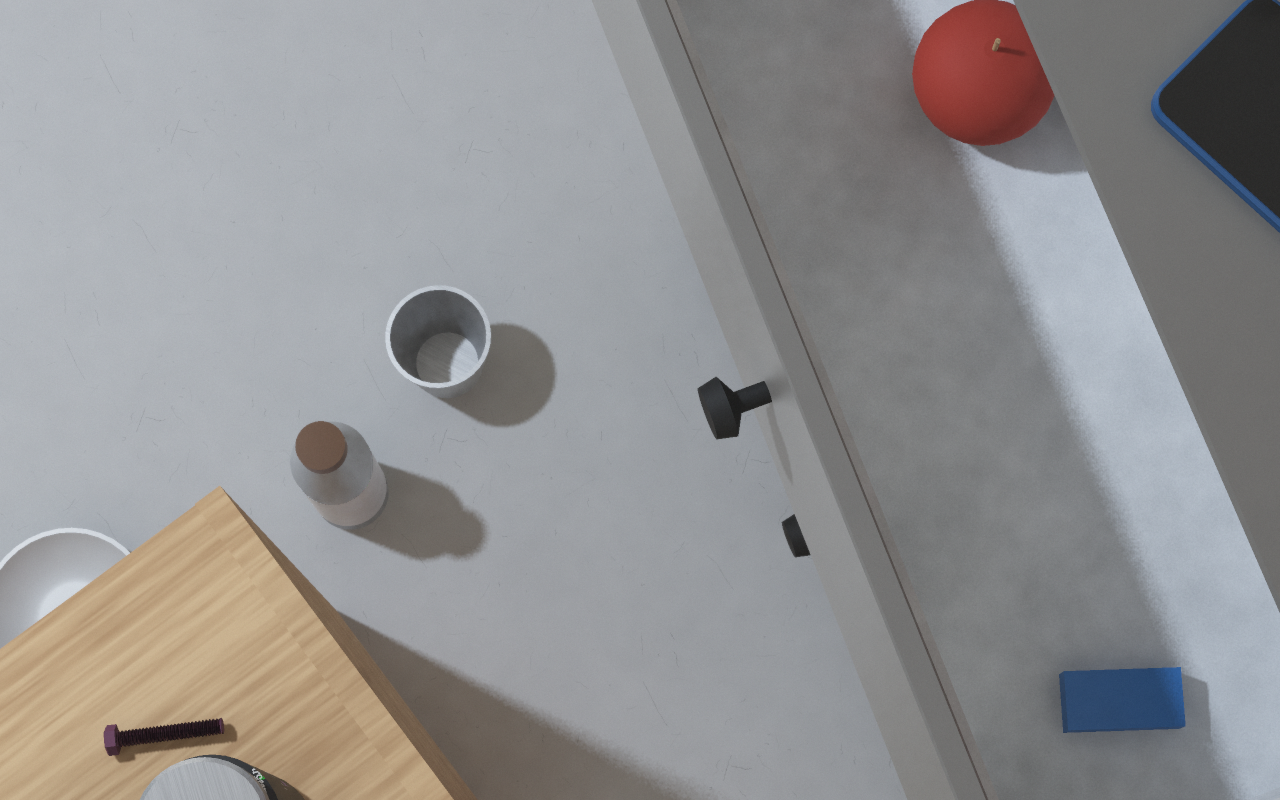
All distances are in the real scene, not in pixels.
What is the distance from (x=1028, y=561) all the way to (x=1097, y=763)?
0.096 meters

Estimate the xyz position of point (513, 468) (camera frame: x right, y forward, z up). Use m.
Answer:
(-0.084, 1.630, -0.046)

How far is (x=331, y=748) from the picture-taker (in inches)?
45.17

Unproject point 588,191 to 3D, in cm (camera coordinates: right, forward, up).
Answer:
(-3.5, 167.2, 14.2)

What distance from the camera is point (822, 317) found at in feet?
3.755

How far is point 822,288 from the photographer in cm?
114.8

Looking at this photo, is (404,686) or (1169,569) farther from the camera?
(404,686)

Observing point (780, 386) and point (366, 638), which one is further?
point (366, 638)

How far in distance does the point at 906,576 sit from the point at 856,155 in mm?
249

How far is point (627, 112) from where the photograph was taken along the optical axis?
1684mm

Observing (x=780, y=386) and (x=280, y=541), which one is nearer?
(x=780, y=386)

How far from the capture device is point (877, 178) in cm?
115.9

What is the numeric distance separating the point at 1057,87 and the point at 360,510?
696mm

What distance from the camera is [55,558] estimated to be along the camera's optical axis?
160.7 cm

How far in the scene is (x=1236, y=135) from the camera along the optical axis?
38.96 inches

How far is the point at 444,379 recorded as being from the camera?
64.55 inches

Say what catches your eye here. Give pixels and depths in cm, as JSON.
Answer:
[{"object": "cup", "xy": [439, 340], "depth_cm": 164.5}, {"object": "bottle", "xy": [339, 474], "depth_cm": 149.4}]

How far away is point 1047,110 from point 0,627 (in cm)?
80.9
